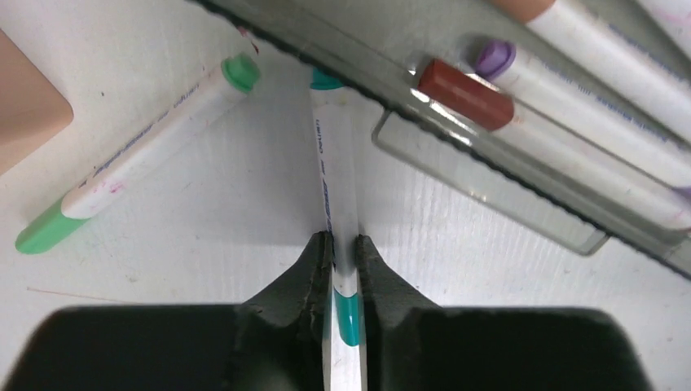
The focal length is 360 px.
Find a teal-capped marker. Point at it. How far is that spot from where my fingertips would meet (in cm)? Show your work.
Where the fingertips would meet: at (347, 242), depth ≈ 14.9 cm
Teal-capped marker: at (329, 95), depth ≈ 10.8 cm
Ahead = object depth - fingertip depth = 10.8 - 14.9 = -4.1 cm
Right of the fingertips ≈ -0.5 cm
Down from the fingertips ≈ -5.0 cm
Total distance = √(ahead² + right² + down²) = √((-4.1)² + (-0.5)² + (-5.0)²) = 6.5 cm
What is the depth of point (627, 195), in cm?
13.4
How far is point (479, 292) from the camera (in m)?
0.163
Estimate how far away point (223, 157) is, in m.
0.134
